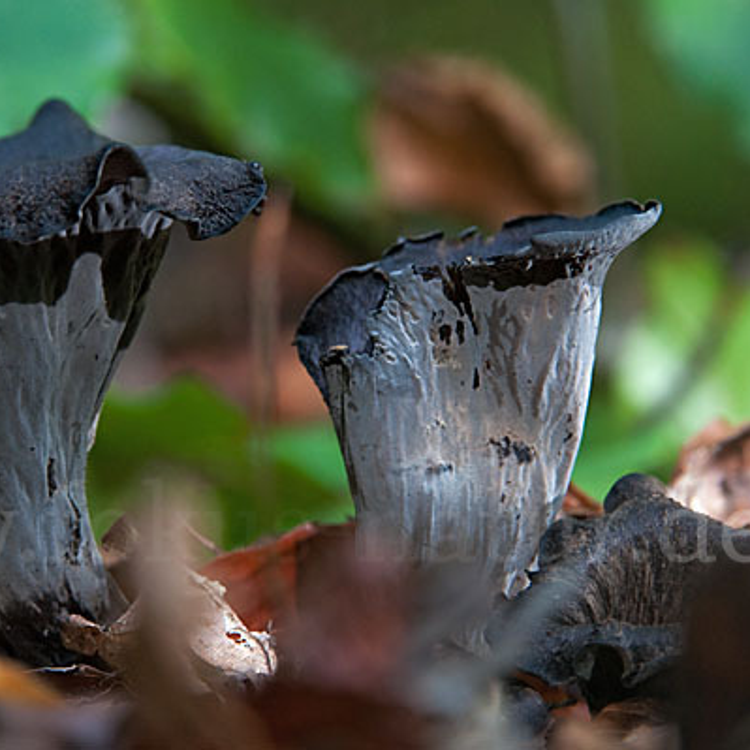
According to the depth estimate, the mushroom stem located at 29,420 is ten inches from the camera.
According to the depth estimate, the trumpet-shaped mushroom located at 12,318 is ten inches from the camera.
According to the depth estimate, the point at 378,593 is nine inches from the camera.
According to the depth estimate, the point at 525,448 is ten inches from the camera.
